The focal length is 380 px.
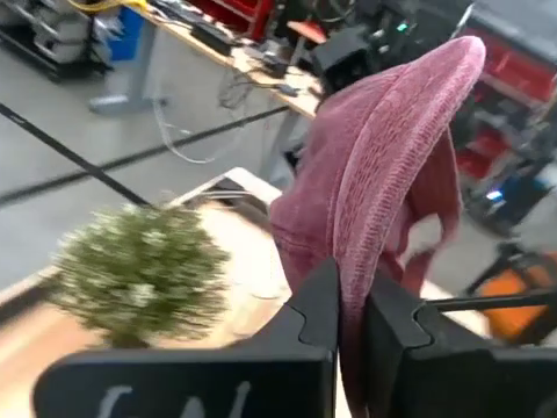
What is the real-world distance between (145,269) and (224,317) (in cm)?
26.2

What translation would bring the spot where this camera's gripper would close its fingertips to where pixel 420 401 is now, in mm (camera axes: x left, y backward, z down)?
(-1, 55, 8)

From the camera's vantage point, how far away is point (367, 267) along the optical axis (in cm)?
8.3

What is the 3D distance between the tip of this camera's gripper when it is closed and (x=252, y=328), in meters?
0.567

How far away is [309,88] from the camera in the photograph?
243.3 cm

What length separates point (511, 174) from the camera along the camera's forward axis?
4.248 meters

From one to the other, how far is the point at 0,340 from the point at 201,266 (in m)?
0.266

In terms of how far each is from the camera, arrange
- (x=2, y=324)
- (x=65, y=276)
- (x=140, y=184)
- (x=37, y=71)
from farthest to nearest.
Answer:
(x=37, y=71)
(x=140, y=184)
(x=2, y=324)
(x=65, y=276)

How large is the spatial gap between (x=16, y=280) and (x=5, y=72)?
189.5 centimetres

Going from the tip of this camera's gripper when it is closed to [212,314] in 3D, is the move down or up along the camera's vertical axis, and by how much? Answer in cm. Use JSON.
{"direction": "down", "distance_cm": 10.9}

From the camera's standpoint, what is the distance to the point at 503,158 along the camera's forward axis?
14.426 ft

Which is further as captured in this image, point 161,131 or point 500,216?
point 500,216

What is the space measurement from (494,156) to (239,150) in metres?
3.249

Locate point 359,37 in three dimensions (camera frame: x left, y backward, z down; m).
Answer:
(-0.074, -0.337, -0.156)

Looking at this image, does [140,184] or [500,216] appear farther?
[500,216]

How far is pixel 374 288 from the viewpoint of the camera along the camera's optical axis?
82 mm

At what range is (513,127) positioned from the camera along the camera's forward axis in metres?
4.313

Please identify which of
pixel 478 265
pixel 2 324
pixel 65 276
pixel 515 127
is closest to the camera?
pixel 65 276

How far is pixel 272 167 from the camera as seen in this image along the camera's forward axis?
2865 mm

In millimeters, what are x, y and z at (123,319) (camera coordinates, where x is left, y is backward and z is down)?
(162, -409, 117)

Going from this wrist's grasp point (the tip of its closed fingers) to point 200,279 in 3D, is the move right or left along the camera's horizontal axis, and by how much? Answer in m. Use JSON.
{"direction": "left", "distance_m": 0.109}

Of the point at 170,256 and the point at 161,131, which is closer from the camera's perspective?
the point at 170,256

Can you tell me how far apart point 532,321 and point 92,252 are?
781mm

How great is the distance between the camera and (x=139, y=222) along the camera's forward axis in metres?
0.430

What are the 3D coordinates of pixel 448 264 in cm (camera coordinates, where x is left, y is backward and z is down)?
(-153.2, -325.2, 49.7)

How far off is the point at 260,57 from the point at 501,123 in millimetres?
3458

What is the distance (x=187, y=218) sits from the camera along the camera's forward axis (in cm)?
47.1
